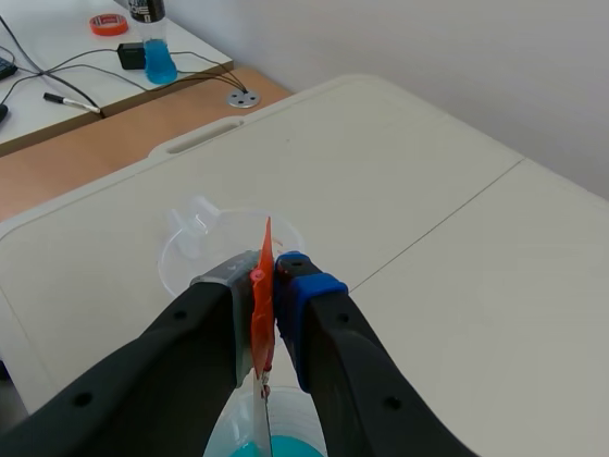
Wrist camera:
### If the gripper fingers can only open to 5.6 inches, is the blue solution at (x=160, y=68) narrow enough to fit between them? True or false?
true

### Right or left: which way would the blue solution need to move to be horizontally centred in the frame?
right

